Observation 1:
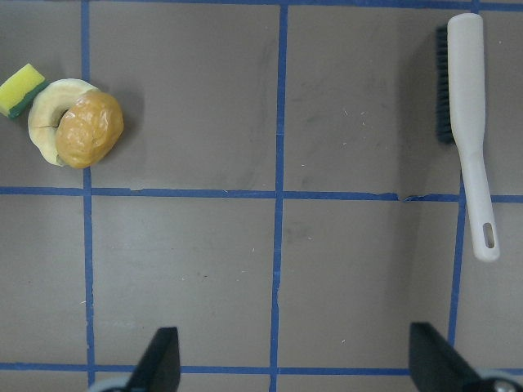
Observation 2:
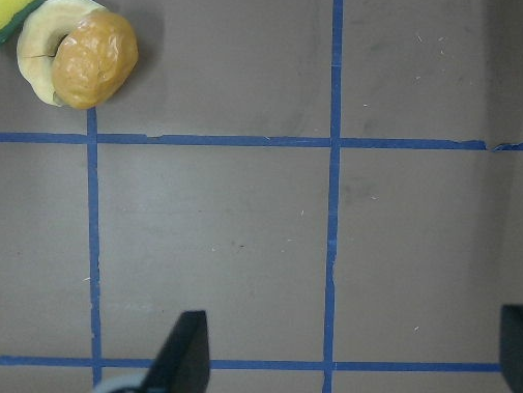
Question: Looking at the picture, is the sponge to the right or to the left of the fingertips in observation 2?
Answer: left

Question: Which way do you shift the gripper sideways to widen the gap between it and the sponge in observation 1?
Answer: right

